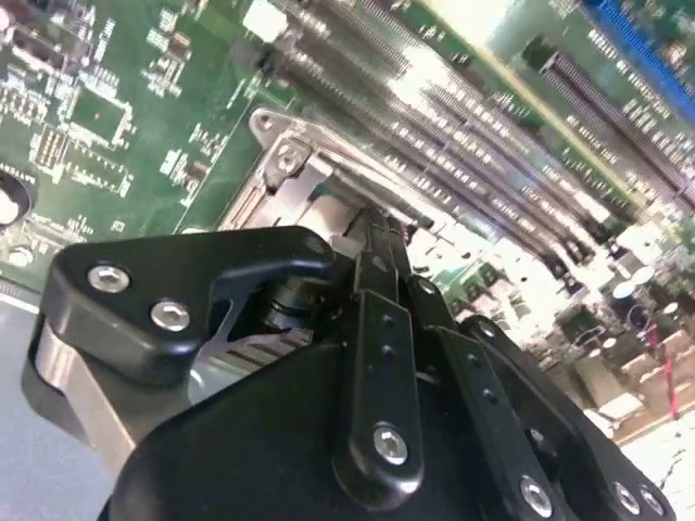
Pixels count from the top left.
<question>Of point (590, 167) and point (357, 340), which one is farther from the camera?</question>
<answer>Point (590, 167) is more distant.</answer>
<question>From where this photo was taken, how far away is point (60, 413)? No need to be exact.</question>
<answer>Close to 76 mm.</answer>
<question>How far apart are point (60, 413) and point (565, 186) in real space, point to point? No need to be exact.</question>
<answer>~165 mm</answer>
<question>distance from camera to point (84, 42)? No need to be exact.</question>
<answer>126 mm.</answer>
